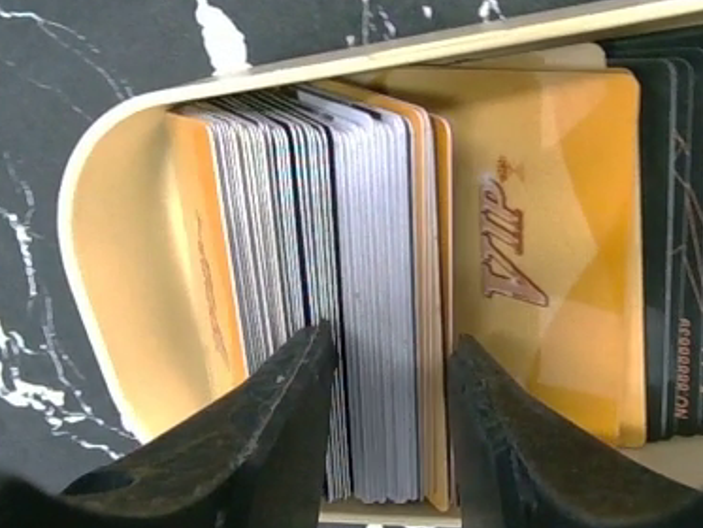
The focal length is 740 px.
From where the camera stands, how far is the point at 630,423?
0.160 m

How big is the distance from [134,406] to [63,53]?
9.9 cm

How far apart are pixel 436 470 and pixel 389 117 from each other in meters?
0.072

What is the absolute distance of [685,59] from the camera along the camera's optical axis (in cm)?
13.4

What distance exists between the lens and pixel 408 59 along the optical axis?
135mm

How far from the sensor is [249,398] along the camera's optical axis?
0.348 feet

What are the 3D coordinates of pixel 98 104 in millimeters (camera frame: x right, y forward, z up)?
(-68, 204, 43)

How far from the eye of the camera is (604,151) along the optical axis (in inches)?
5.51

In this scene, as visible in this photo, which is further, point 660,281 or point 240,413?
point 660,281

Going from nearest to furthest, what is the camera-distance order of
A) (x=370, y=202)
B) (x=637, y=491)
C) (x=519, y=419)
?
(x=637, y=491) → (x=519, y=419) → (x=370, y=202)

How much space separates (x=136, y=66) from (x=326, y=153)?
0.086m

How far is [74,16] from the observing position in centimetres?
19.6

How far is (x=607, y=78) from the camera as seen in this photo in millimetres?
134

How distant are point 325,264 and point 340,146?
23 millimetres

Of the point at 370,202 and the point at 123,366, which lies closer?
the point at 370,202

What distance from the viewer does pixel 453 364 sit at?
0.437ft

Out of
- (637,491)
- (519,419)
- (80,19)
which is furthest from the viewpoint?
(80,19)

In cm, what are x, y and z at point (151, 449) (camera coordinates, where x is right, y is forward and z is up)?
(-2.3, 8.9, -2.2)

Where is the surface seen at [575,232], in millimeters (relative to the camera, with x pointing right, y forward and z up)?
(46, 149, 6)

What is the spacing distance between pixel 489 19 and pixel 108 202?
0.091 meters

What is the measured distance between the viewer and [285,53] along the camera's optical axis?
17.9cm

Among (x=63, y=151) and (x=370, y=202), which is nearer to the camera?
(x=370, y=202)

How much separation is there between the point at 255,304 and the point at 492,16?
80 millimetres
